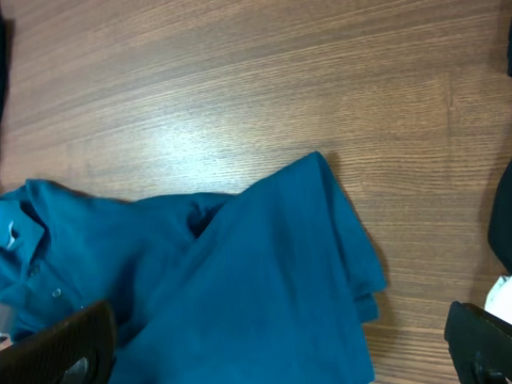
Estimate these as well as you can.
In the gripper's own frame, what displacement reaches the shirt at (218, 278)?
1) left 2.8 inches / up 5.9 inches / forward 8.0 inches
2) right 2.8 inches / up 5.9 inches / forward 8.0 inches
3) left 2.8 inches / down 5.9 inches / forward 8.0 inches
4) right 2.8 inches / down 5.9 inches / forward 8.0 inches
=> 3
